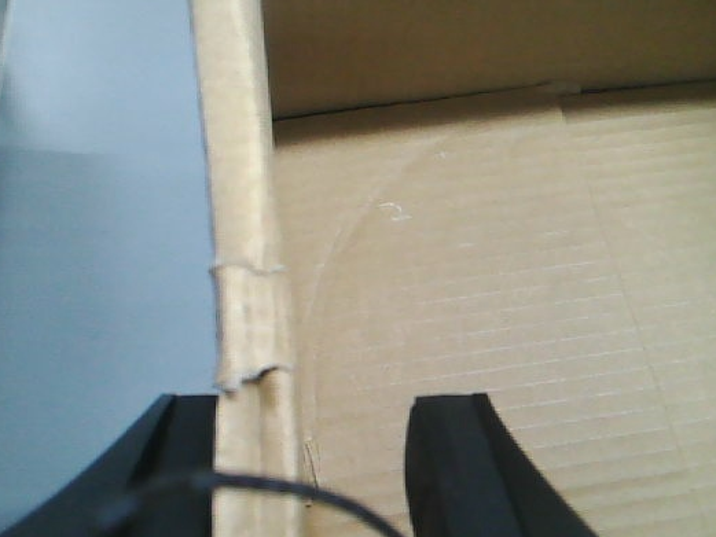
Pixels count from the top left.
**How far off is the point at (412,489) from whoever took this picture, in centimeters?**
About 10.5 centimeters

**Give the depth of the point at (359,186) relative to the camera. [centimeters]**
About 32.6 centimeters

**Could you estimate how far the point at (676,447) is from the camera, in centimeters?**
About 28.9 centimeters

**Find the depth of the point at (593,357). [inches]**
About 11.3 inches

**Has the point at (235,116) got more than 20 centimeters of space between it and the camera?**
No

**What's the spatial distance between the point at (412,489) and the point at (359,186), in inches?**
About 9.2 inches

